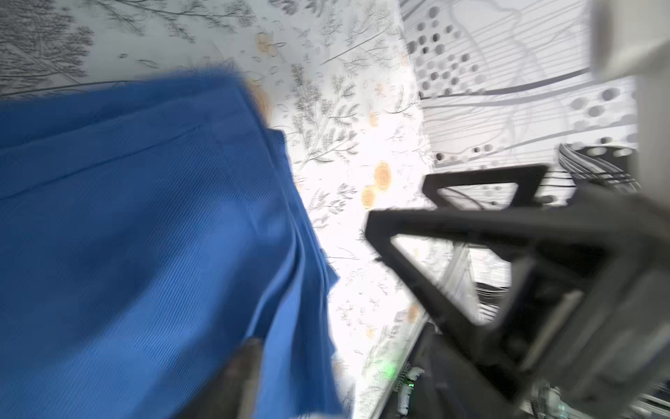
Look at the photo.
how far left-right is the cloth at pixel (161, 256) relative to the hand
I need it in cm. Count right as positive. -9.9
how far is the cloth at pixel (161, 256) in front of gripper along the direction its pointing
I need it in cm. 4.5
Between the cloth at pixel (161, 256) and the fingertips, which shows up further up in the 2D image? the cloth at pixel (161, 256)
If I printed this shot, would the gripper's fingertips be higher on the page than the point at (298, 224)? no
